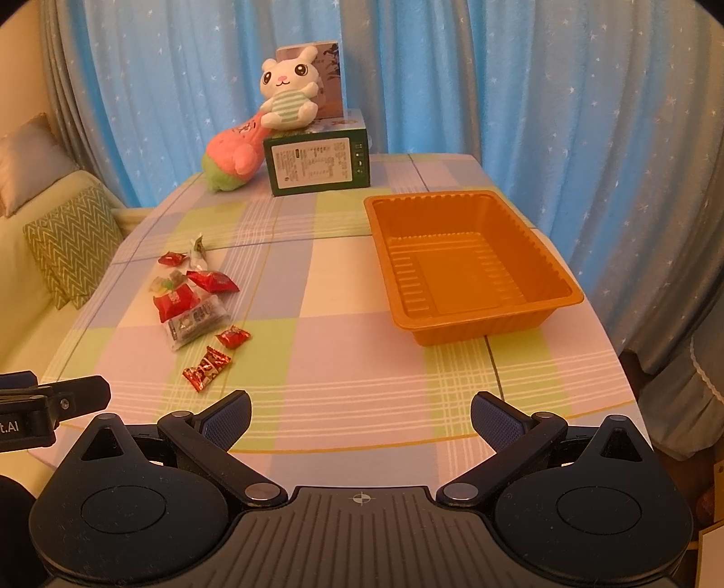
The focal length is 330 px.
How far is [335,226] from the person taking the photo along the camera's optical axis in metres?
0.558

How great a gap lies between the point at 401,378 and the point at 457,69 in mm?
774

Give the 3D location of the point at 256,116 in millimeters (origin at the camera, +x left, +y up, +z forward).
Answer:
(242, 463, 675)

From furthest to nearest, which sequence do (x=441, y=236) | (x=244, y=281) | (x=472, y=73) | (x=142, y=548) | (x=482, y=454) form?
(x=472, y=73) > (x=441, y=236) > (x=244, y=281) > (x=482, y=454) > (x=142, y=548)

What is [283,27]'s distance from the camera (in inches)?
26.56

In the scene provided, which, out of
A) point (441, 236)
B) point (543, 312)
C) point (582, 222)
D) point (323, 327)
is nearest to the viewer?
point (543, 312)

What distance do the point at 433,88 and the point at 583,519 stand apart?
99.9 centimetres

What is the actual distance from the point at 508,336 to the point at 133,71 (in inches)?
58.10

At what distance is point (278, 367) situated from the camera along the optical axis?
1.184 ft

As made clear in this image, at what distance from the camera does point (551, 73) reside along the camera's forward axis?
0.602 meters

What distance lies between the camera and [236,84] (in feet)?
2.679

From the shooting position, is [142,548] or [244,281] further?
[244,281]

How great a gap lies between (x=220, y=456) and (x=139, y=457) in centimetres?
2.0

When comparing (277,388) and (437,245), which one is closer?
(277,388)

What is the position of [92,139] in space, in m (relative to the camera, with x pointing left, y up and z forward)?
(1.198, 0.781, 1.013)

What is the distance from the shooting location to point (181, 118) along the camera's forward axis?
95.3 cm

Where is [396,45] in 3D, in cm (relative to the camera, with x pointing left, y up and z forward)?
(-9.3, 69.5, 67.7)

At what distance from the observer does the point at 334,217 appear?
22.81 inches

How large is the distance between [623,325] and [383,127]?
1.078 meters

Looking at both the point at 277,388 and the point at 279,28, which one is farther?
the point at 279,28

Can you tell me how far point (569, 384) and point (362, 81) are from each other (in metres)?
0.804

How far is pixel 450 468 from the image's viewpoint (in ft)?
0.881

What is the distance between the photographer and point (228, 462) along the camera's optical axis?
6.6cm
